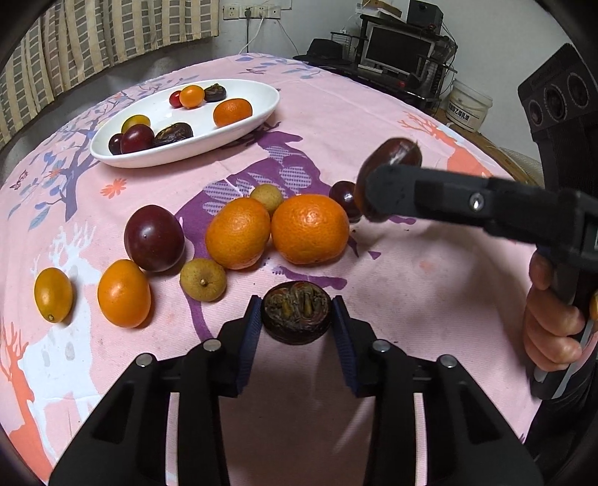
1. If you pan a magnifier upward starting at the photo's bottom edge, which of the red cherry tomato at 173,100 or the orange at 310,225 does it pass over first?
the orange
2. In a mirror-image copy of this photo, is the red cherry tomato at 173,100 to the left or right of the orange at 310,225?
right
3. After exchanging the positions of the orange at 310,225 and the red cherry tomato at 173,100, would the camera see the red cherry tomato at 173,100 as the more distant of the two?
no
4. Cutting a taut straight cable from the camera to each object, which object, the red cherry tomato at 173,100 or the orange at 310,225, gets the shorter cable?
the orange
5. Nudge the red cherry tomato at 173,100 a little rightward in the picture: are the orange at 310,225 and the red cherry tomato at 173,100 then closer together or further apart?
closer together
